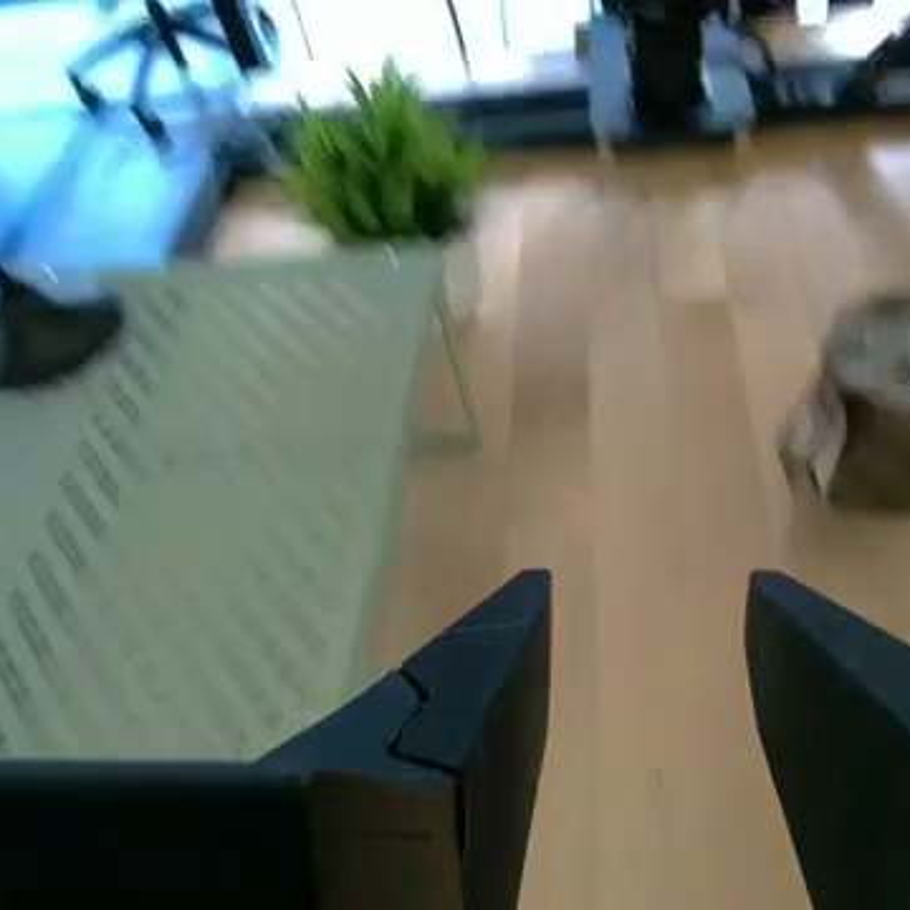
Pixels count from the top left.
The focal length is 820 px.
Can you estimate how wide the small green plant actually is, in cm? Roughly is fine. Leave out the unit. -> 9
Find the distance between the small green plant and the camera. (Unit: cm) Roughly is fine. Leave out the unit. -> 45
